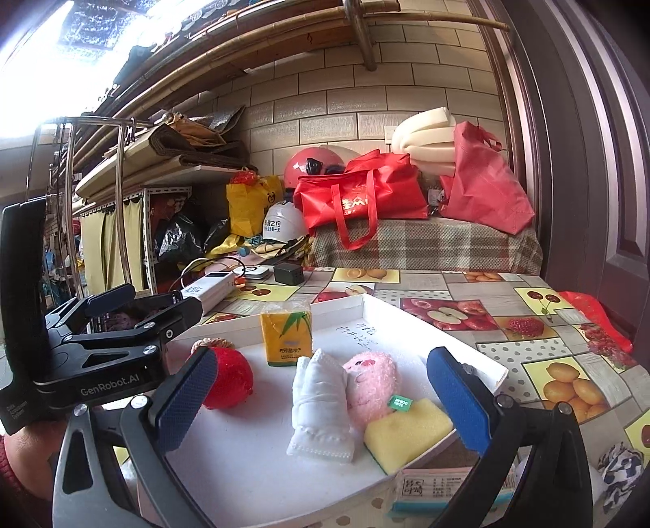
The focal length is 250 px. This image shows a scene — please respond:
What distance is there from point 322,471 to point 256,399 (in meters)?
0.102

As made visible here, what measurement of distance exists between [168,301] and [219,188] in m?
0.983

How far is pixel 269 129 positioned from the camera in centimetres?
106.4

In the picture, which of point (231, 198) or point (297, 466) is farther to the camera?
point (231, 198)

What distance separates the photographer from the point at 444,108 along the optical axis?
59.4cm

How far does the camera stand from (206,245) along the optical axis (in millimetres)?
951

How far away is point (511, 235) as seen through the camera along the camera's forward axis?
1.791 feet

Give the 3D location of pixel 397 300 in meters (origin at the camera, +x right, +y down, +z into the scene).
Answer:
(0.138, 0.046, 0.448)

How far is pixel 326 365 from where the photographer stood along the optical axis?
17.8 cm

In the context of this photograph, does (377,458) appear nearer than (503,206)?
Yes

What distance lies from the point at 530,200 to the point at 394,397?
2.787 ft

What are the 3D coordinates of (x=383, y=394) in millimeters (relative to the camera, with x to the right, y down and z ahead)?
(46, 89, 170)

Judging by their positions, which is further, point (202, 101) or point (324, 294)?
point (202, 101)

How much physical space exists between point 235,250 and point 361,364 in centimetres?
85.0

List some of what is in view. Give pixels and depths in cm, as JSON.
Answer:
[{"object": "red plush", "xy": [229, 377], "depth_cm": 18.9}, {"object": "white tray", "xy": [479, 359], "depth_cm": 20.2}, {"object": "white folded cloth", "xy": [320, 406], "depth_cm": 15.4}, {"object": "pink plush", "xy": [372, 384], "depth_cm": 17.7}, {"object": "yellow sponge", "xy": [406, 432], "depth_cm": 14.4}, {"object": "yellow tissue pack", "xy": [286, 334], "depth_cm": 25.5}]

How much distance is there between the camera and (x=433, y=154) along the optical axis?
67.8 cm

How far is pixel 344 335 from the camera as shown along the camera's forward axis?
33.9 cm

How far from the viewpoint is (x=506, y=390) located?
0.194 metres
